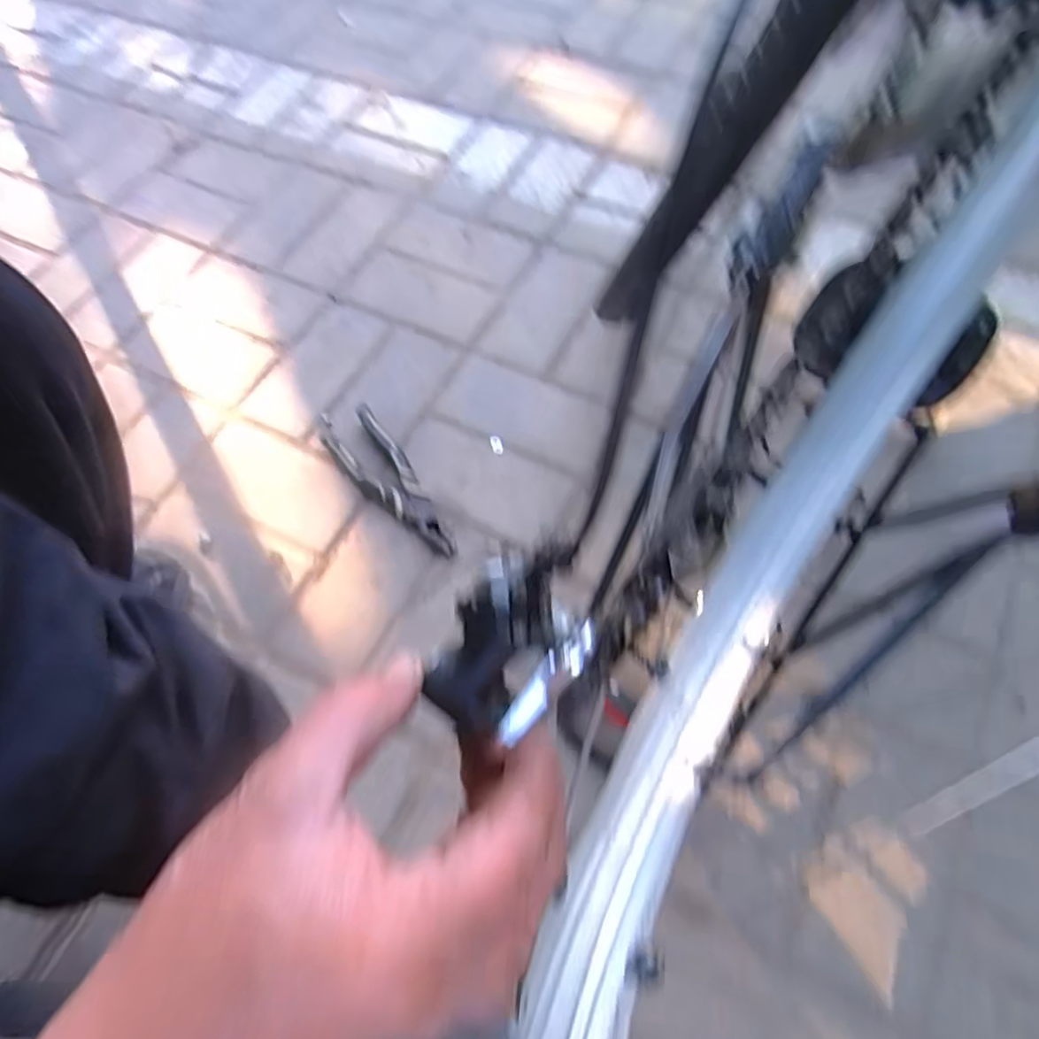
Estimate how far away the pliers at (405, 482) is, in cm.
62.4
